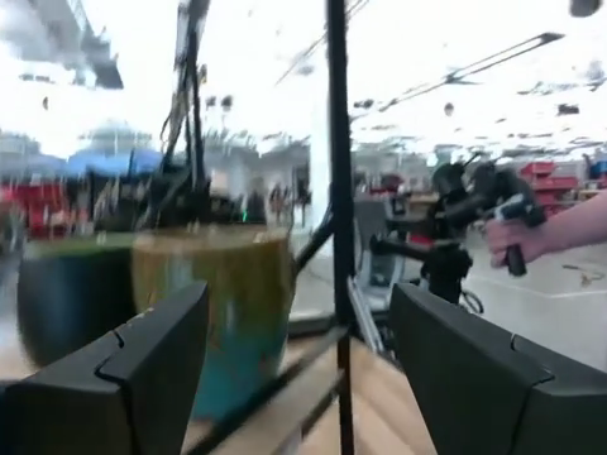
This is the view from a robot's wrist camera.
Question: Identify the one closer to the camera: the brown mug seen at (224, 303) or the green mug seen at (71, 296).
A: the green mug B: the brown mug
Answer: B

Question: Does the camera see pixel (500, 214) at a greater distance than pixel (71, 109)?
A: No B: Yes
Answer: A

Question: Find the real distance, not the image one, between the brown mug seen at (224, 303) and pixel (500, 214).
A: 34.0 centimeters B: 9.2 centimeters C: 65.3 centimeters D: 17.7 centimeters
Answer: C

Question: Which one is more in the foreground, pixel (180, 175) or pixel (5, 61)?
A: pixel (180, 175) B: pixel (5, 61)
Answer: A

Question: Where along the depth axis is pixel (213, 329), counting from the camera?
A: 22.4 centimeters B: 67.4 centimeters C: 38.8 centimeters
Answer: A

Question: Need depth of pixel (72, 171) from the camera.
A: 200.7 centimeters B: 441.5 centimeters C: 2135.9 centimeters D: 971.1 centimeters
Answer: B

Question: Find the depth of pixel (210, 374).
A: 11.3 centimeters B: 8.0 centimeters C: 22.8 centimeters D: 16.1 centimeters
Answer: C

